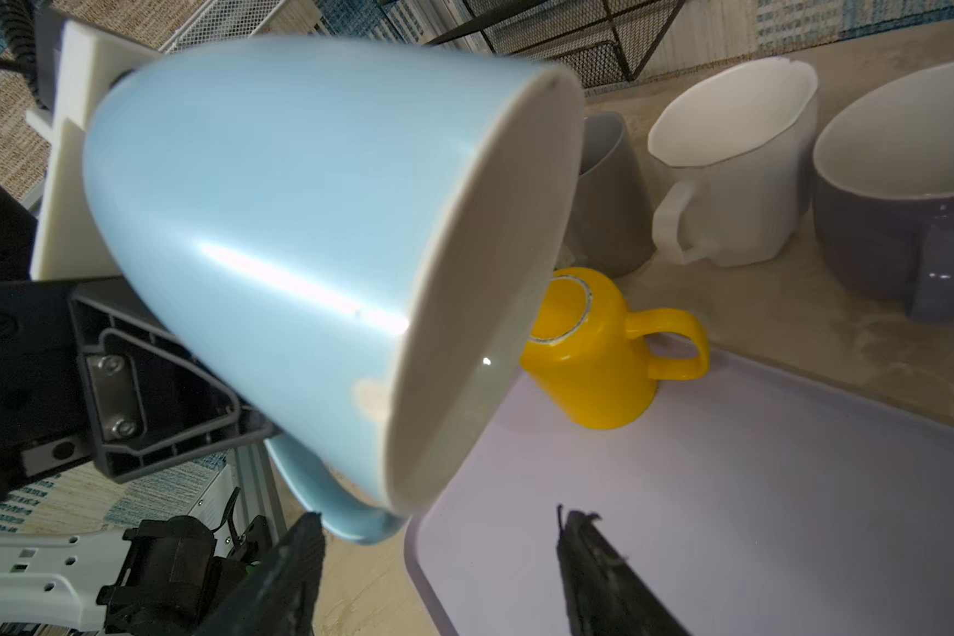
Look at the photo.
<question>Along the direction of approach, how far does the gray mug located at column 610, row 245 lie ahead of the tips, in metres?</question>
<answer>0.257</answer>
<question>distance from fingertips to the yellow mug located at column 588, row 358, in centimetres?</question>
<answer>15.9</answer>
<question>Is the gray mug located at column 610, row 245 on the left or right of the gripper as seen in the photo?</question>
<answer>right</answer>
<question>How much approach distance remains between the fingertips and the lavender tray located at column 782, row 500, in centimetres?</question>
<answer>7.8</answer>
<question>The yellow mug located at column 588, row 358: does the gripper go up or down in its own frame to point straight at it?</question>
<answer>down</answer>
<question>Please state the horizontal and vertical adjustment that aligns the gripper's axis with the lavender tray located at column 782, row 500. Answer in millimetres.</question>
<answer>right by 191, then down by 86</answer>
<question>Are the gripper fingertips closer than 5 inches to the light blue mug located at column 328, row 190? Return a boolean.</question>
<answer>True</answer>
